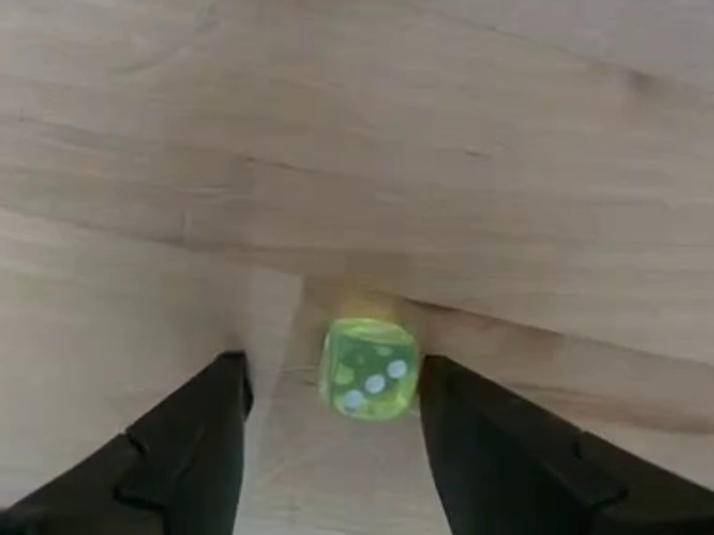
[request] Tell me how far into the scene the small green die seen at 370,366 sits, measured from the camera. Reply in plain English.
[reply] Roughly 9.8 cm from the viewpoint.
[request] Is the distance from the camera to the surface at 688,409 greater than the distance to the surface at 341,153?
[reply] Yes.
[request] what is distance of the surface at 289,389 to the camera
Reply in plain English.
[reply] I'd say 10.1 cm.
[request] Estimate how far from the lens the surface at 281,144 is. Reply in plain English.
[reply] Roughly 9.4 cm.
[request] distance camera the surface at 309,511
Reply in plain English.
[reply] I'd say 10.6 cm.
[request] Along the viewing direction, how far away is the surface at 100,185? Reply in plain English.
[reply] Roughly 9.0 cm from the viewpoint.
[request] Guess how far the surface at 673,129 is from the lens. Reply in plain English.
[reply] The camera is 10.5 cm from the surface at 673,129.
